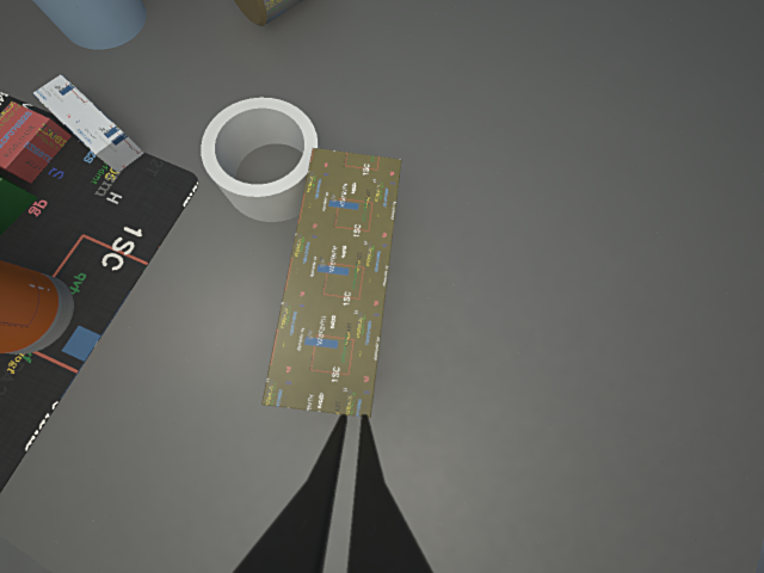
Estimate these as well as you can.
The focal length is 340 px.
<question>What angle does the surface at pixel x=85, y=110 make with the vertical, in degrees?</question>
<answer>90°.</answer>
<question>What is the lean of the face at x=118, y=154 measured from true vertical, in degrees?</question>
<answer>0°.</answer>
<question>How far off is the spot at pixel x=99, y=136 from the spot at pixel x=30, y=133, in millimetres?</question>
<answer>66 millimetres.</answer>
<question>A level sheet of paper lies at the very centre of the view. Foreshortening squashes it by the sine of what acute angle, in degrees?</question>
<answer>75°.</answer>
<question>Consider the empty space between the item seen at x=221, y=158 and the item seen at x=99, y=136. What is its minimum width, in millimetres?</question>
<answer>81 millimetres.</answer>
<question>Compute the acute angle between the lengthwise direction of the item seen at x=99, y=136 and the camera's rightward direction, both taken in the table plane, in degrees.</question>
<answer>42°.</answer>
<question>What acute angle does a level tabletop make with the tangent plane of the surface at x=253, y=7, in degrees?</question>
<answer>89°.</answer>
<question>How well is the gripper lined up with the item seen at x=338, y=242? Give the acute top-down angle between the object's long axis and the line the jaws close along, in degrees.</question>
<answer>83°.</answer>
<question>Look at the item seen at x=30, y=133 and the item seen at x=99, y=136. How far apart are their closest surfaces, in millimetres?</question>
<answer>6 millimetres.</answer>
